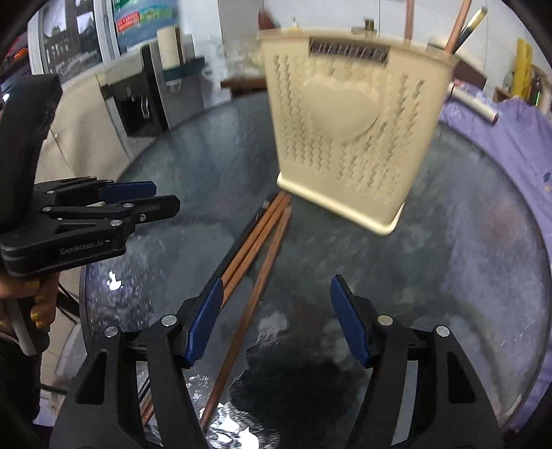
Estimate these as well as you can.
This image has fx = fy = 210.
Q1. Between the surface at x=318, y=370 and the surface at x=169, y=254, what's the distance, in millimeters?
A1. Approximately 164 millimeters.

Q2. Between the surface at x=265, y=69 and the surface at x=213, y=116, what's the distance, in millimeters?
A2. Approximately 316 millimeters.

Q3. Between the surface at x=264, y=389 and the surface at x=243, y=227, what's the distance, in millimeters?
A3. Approximately 143 millimeters.

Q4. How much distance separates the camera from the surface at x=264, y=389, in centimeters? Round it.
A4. It's 11 centimeters away.

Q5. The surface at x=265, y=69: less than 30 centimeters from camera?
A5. Yes.

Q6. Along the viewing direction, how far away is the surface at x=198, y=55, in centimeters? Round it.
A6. Estimated at 66 centimeters.

